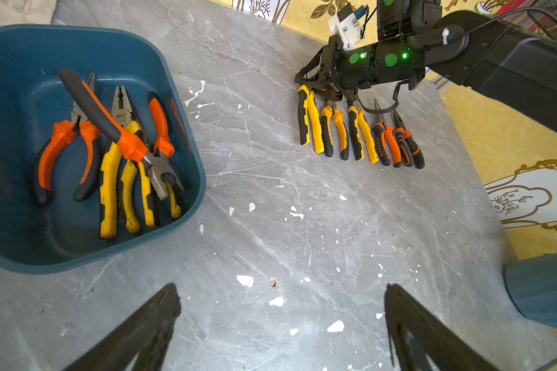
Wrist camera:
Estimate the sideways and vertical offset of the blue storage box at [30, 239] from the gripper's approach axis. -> left by 231 mm, down by 49 mm
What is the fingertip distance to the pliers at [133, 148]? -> 213 mm
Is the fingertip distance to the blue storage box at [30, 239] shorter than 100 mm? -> no
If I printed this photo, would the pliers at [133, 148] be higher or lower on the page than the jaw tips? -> higher
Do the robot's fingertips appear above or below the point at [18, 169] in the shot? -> below
